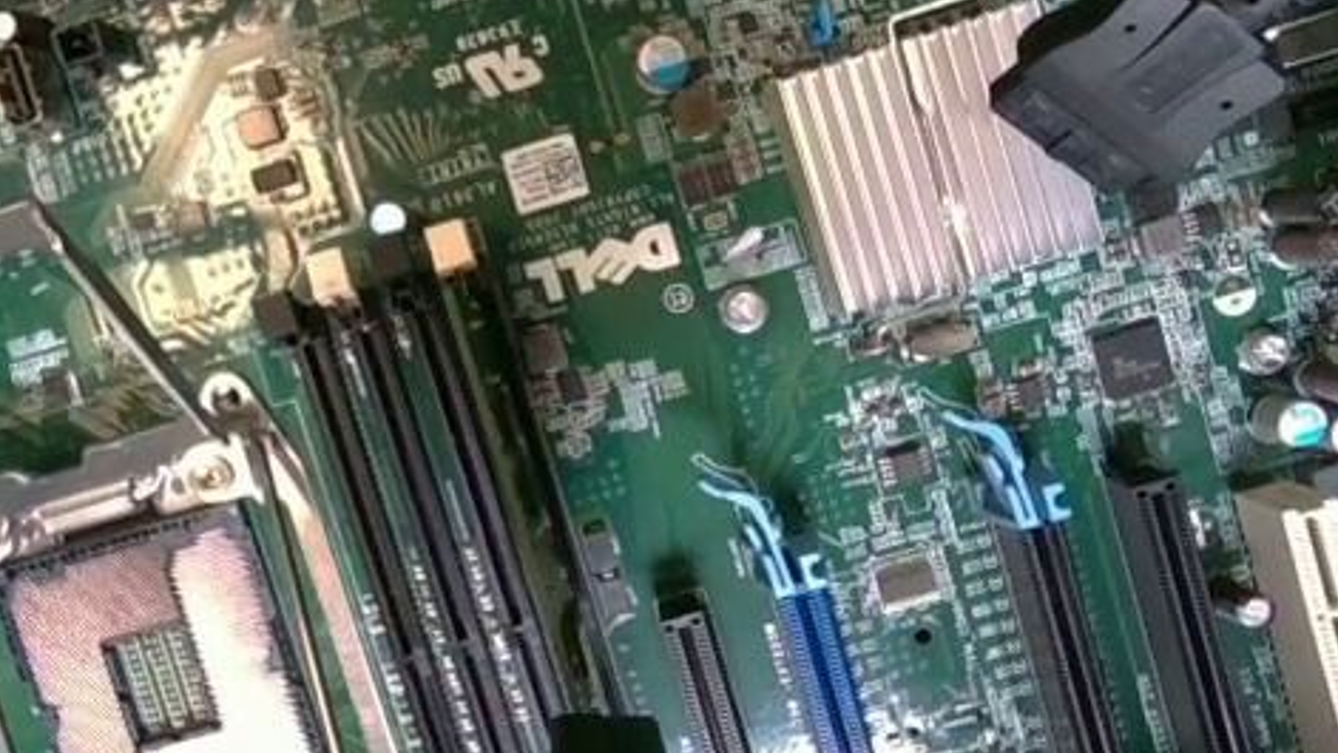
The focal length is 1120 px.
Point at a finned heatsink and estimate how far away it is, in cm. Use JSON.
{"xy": [930, 197], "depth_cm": 18.2}
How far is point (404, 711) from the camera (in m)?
0.206
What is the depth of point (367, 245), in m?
0.181
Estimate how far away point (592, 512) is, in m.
0.203
